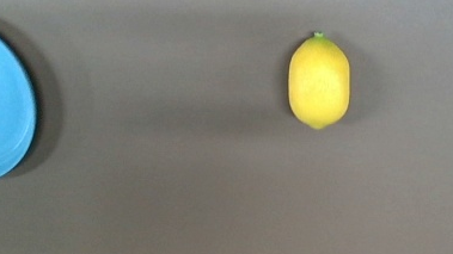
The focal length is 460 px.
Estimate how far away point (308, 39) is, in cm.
44.4
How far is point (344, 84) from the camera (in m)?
0.429
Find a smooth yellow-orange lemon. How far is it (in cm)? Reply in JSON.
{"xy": [319, 67], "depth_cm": 42.0}
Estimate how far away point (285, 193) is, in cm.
52.1
